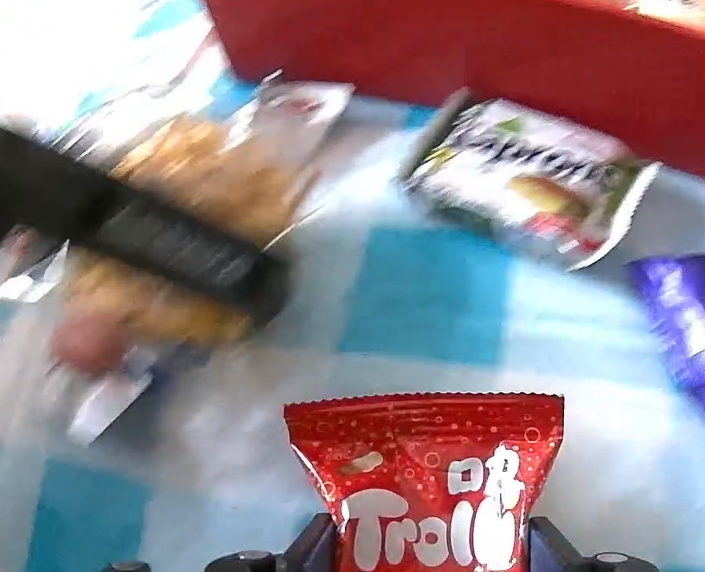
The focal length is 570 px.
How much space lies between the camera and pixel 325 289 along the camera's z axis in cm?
20.4

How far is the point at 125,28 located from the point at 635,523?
0.44 m

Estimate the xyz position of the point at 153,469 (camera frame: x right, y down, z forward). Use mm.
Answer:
(-69, 59, 180)

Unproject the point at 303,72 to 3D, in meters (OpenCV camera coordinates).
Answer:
(-0.026, -0.104, 0.265)

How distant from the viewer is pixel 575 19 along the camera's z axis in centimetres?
17.8

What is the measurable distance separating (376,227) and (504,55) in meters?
0.09

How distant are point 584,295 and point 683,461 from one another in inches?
2.52

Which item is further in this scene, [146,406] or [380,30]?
[380,30]

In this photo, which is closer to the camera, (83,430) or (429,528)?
(429,528)

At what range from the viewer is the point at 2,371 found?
0.22 m

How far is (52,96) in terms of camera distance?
13.83 inches

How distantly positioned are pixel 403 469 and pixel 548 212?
0.10 metres

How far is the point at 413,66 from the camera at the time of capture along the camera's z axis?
234 mm

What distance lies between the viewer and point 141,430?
7.45 inches

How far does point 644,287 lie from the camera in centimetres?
17.0

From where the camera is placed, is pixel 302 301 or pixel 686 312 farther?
pixel 302 301

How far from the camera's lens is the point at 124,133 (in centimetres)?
25.8

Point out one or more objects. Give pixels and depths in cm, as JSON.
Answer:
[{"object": "Trolli gummy bag", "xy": [432, 539], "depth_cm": 12.3}]
